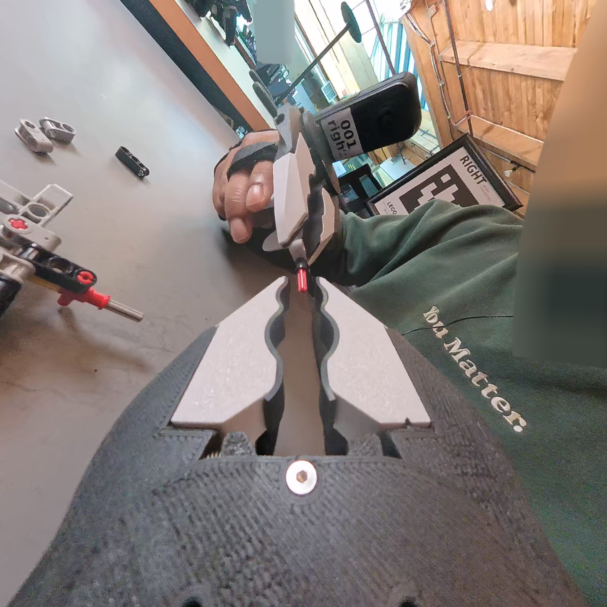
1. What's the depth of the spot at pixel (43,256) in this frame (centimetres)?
9.5 cm.
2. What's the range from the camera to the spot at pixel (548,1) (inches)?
102.0 in.
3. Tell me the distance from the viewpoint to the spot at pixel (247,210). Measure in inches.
6.8 in.
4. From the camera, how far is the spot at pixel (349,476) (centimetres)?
5.0 cm.
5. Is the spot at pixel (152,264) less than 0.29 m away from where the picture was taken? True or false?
True.
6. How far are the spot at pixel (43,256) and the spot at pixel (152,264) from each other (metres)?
0.074 m.
